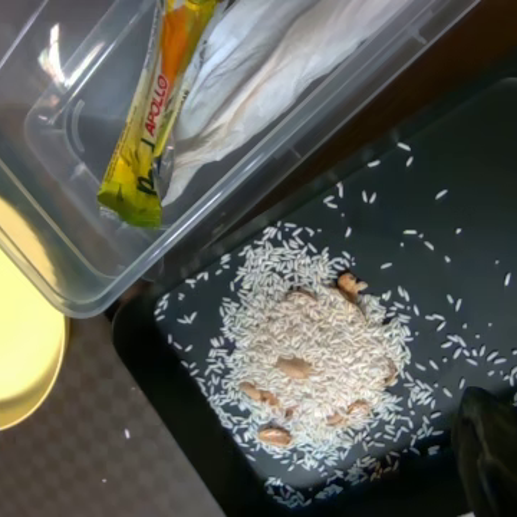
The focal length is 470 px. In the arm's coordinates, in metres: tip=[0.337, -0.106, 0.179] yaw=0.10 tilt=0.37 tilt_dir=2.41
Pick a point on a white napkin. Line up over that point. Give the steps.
White napkin: pixel (257, 58)
Going straight down, the gripper lands at: (300, 267)
Error right in the picture ≈ -0.023 m
Error up in the picture ≈ 0.113 m
Picture right, in the arm's axes = (cos(yaw), sin(yaw)) = (cos(0.10), sin(0.10)) = (0.995, 0.100)
Picture up, in the arm's axes = (-sin(yaw), cos(yaw)) = (-0.100, 0.995)
Move = error right × picture right + error up × picture up = -0.023 × (0.995, 0.100) + 0.113 × (-0.100, 0.995) = (-0.034, 0.110) m
Goal = tip + move = (0.337, -0.106) + (-0.034, 0.110) = (0.303, 0.004) m
Distance to move = √((-0.034)² + 0.110²) = 0.115 m
Lined up to begin with (within 0.02 m)? 0.115 ≥ 0.02, so no
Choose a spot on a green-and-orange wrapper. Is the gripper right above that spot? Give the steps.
Green-and-orange wrapper: pixel (147, 122)
Going straight down, the gripper lands at: (300, 267)
Error right in the picture ≈ -0.076 m
Error up in the picture ≈ 0.079 m
Picture right, in the arm's axes = (cos(yaw), sin(yaw)) = (cos(0.10), sin(0.10)) = (0.995, 0.100)
Picture up, in the arm's axes = (-sin(yaw), cos(yaw)) = (-0.100, 0.995)
Move = error right × picture right + error up × picture up = -0.076 × (0.995, 0.100) + 0.079 × (-0.100, 0.995) = (-0.084, 0.071) m
Goal = tip + move = (0.337, -0.106) + (-0.084, 0.071) = (0.253, -0.035) m
Distance to move = √((-0.084)² + 0.071²) = 0.110 m
Lined up (within 0.02 m)? 0.110 ≥ 0.02, so no
